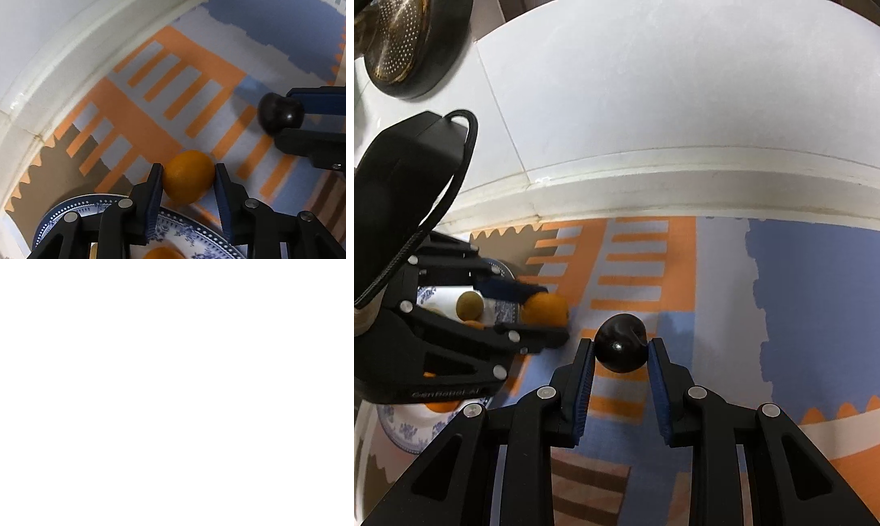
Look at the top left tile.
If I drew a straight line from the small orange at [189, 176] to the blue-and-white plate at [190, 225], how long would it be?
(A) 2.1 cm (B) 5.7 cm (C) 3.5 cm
C
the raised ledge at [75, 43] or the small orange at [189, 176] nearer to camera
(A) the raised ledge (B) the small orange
B
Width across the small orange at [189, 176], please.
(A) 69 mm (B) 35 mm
B
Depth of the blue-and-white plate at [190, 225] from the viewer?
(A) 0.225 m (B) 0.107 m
B
